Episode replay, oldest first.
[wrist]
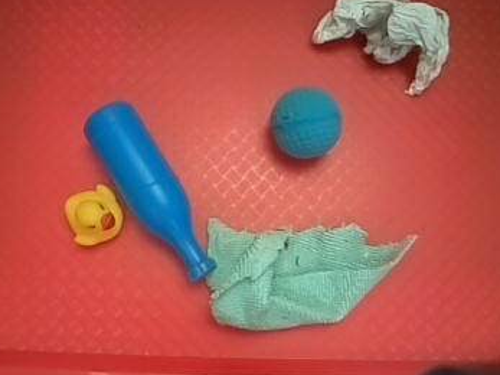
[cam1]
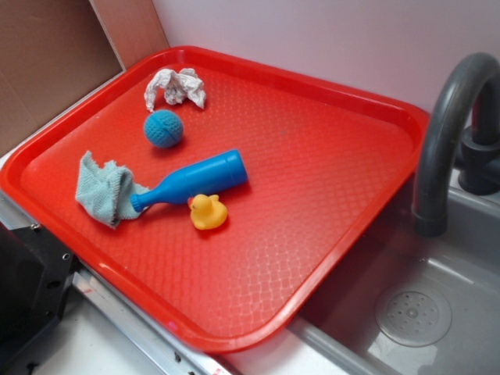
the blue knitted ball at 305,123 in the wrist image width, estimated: 1.6 inches
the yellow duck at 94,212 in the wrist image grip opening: 1.3 inches
